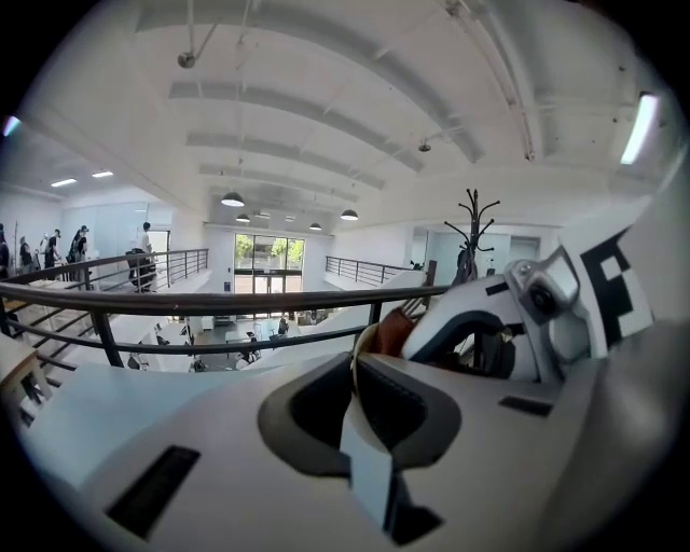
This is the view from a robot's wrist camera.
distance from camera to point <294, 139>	3017 mm
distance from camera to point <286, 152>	3393 mm
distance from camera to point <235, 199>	2905 mm
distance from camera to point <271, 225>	6230 mm
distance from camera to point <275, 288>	6796 mm
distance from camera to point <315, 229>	6876 mm
